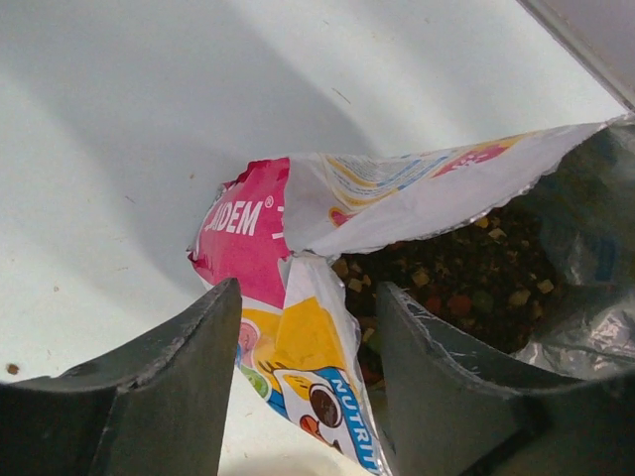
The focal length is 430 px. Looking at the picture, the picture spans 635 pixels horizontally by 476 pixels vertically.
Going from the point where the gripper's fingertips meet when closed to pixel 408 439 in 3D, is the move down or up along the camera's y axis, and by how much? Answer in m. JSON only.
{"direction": "down", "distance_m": 0.030}

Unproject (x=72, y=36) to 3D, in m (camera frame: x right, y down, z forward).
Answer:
(-0.240, -0.198, 0.412)

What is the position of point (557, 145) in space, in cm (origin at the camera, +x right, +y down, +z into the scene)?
(8.8, -3.4, 15.6)

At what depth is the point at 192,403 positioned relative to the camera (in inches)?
3.58

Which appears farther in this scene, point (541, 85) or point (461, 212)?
point (541, 85)

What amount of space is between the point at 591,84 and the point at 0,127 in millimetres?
650

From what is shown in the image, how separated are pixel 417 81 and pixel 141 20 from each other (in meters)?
0.297

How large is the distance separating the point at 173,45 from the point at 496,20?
37.1 centimetres

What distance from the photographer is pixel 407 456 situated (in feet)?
0.336

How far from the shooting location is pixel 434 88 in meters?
0.479

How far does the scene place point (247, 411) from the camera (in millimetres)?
408

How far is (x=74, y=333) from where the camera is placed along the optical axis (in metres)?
0.387

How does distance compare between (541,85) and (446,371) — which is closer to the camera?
(446,371)

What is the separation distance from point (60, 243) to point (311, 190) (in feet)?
0.997

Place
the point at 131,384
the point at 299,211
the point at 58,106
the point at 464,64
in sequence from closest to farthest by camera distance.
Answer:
1. the point at 131,384
2. the point at 299,211
3. the point at 58,106
4. the point at 464,64

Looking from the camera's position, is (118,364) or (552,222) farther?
(552,222)

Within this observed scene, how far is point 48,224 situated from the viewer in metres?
0.391

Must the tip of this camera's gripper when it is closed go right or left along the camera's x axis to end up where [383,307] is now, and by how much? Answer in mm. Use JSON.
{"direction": "right", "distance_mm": 25}

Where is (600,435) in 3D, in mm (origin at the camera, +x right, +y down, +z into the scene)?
(26, 19, 40)

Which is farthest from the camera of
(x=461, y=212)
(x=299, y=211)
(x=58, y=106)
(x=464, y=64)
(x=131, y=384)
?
(x=464, y=64)

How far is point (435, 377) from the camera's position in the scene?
0.259ft

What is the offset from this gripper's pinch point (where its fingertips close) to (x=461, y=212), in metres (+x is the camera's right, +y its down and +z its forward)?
(0.055, -0.027, 0.000)

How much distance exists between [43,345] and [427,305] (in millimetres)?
341

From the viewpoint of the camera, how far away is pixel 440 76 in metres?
0.482

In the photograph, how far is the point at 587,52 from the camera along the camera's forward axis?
52.8 centimetres

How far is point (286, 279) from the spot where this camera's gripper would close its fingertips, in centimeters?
4.7

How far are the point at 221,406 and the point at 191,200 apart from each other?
0.324 meters
